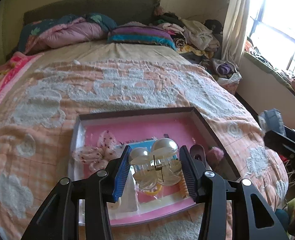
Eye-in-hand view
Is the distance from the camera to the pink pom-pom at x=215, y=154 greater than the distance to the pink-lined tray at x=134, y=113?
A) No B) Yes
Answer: A
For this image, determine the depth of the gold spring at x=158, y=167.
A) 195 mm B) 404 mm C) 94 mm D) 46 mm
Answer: C
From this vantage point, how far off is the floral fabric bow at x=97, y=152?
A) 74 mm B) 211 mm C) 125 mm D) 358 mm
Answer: B
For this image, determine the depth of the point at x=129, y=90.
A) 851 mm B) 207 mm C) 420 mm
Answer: C
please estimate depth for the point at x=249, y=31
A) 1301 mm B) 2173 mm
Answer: A
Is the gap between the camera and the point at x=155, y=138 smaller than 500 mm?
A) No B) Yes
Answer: B
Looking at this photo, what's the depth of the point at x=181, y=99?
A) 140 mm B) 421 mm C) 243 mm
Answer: B
